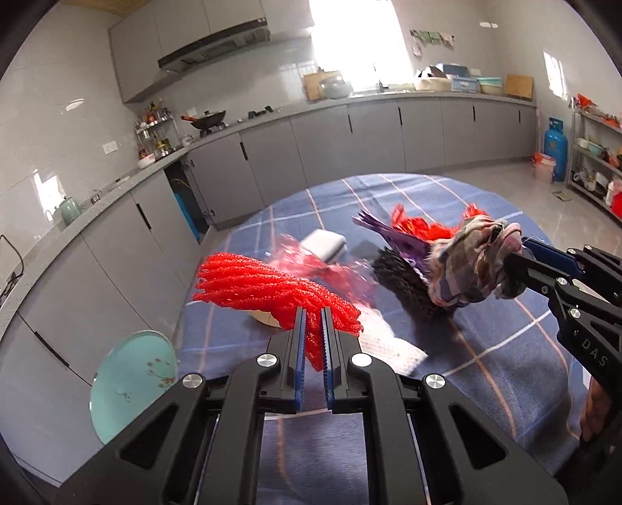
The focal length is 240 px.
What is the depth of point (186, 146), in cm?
150.7
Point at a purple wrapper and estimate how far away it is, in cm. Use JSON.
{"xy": [393, 237], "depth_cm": 28.9}
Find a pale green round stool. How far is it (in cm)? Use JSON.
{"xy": [132, 385], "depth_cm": 30.8}
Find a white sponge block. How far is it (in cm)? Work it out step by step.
Pixel: (325, 243)
Endpoints: (310, 233), (340, 254)
Size in pixels = sqrt((340 - 310)^2 + (254 - 233)^2) = 37 px
Actual size ≈ 5.6 cm
Depth = focal length * actual size / size in pixels = 240 * 5.6 / 37 = 36.3 cm
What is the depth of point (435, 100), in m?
1.50
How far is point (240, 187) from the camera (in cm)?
177.7
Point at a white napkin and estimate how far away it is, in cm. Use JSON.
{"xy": [393, 346], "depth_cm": 19.2}
